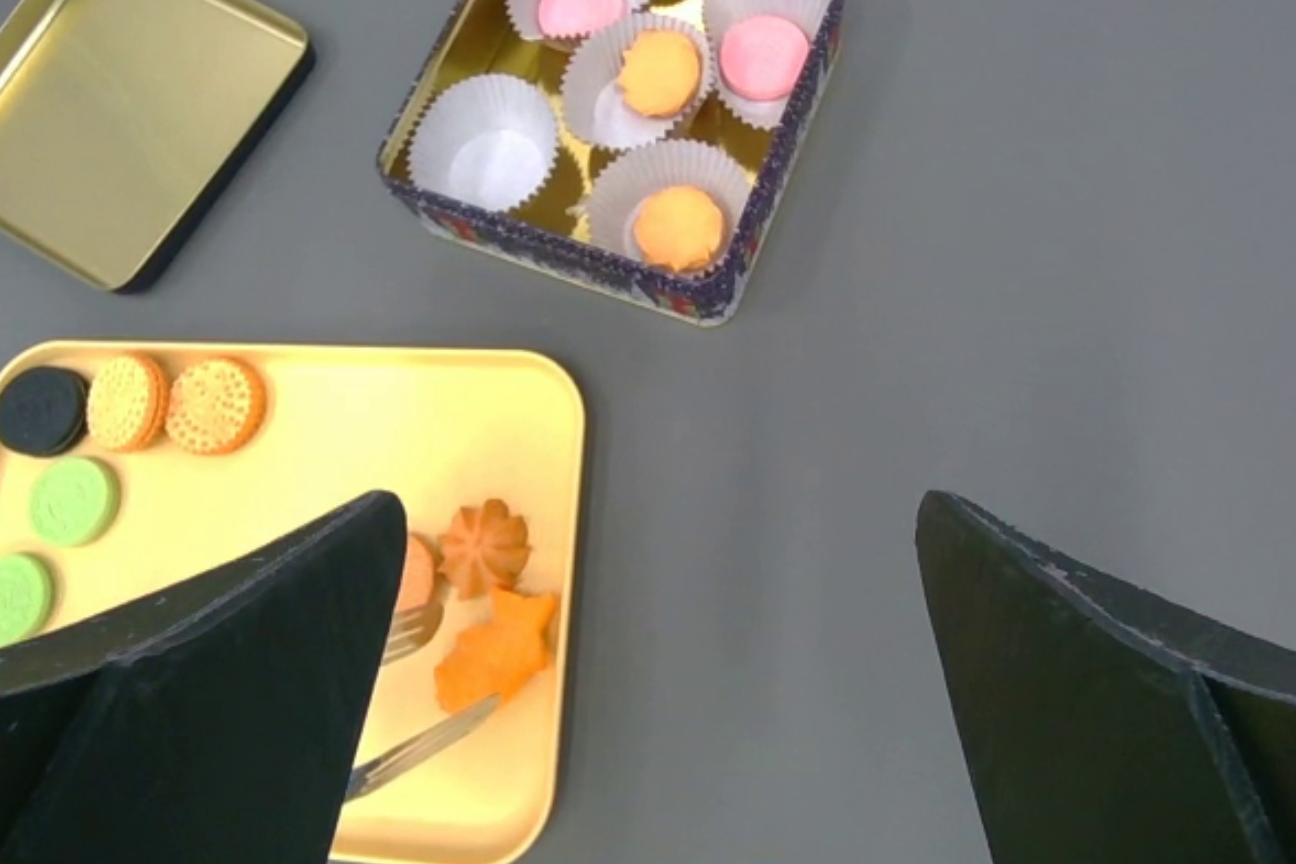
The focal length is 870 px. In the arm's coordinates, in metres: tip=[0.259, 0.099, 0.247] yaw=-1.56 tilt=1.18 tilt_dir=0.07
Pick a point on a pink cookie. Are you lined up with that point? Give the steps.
Pink cookie: at (764, 45)
Going straight down, the gripper lands at: (736, 600)
Offset right in the image ≈ 0.020 m
Offset up in the image ≈ 0.260 m
Image right, in the arm's axes = (cos(yaw), sin(yaw)) = (cos(-1.56), sin(-1.56)) = (0.011, -1.000)
Image up, in the arm's axes = (-sin(yaw), cos(yaw)) = (1.000, 0.011)
Move = offset right × image right + offset up × image up = 0.020 × (0.011, -1.000) + 0.260 × (1.000, 0.011) = (0.260, -0.017) m
New position = tip + move = (0.259, 0.099) + (0.260, -0.017) = (0.519, 0.082) m
Length of the move = √(0.260² + (-0.017)²) = 0.261 m
Lined up (within 0.02 m)? 0.261 ≥ 0.02, so no
